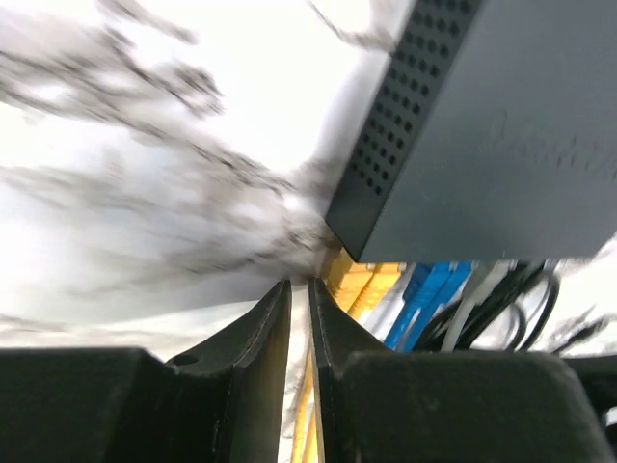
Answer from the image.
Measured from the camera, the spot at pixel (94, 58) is 0.08 metres away.
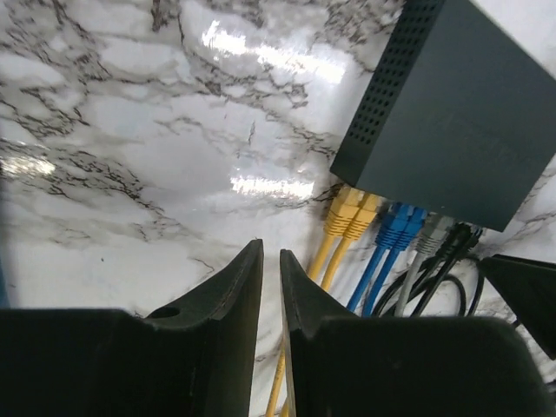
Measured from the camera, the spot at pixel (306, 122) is 0.17 metres away.
